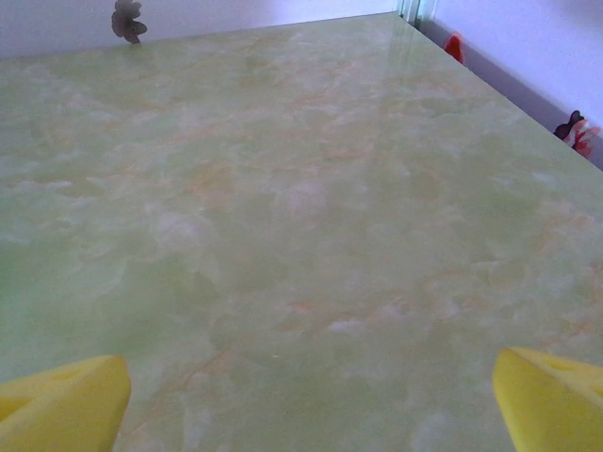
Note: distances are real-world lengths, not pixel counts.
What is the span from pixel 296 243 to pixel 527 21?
29.3 centimetres

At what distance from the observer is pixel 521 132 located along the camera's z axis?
0.28m

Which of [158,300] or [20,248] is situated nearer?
[158,300]

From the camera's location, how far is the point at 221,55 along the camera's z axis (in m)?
0.36

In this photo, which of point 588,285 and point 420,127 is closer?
point 588,285

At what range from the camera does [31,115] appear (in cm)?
29.0

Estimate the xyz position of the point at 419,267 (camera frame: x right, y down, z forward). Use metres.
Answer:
(0.061, 0.022, 0.194)

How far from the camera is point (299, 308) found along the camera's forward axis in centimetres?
17.8

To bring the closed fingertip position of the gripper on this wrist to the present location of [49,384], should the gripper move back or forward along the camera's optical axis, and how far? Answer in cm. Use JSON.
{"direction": "back", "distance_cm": 1.9}

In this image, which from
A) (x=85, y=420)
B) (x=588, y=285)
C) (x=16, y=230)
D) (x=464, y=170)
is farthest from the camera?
(x=464, y=170)

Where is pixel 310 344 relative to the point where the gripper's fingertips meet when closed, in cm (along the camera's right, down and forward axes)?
(0.1, 1.7, 7.3)

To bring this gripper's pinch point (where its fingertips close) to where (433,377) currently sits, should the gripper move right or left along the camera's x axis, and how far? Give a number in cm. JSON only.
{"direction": "right", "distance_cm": 5.4}

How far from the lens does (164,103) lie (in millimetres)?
303

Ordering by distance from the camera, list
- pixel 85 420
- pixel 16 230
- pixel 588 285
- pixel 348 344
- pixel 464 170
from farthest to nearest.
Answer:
pixel 464 170 > pixel 16 230 > pixel 588 285 > pixel 348 344 > pixel 85 420

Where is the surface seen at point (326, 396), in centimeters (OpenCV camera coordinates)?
(0.9, 7.0, 15.1)

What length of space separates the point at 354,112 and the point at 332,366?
0.673ft

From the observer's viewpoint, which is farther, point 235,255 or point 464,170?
point 464,170

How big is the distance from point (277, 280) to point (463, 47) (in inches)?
13.96

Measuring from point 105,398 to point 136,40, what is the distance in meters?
0.40

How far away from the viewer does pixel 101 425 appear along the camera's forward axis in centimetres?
8.3

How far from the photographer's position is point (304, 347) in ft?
0.54

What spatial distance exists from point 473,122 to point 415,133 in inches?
1.99

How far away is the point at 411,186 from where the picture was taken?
0.24 meters

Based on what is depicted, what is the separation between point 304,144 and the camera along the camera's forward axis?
0.27 m

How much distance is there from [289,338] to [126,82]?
0.932 feet

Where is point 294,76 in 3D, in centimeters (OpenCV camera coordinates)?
(-0.9, -13.7, 33.3)

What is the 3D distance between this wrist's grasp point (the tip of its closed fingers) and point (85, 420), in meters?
0.05
